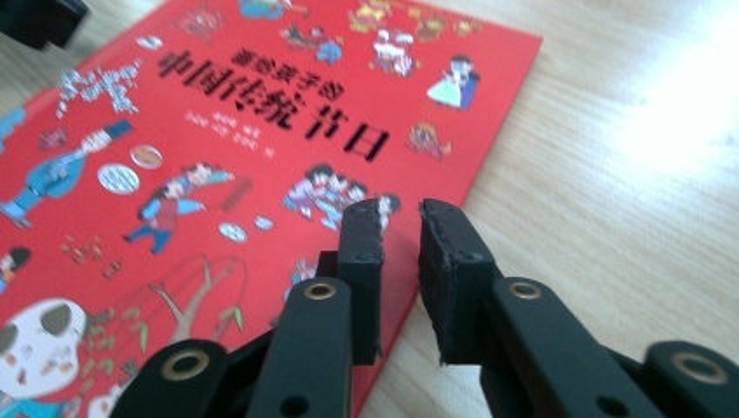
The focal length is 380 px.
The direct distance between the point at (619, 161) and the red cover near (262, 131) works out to 14 centimeters.
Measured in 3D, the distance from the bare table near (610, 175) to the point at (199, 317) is 15 centimeters.
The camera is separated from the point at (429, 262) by 9 centimeters.
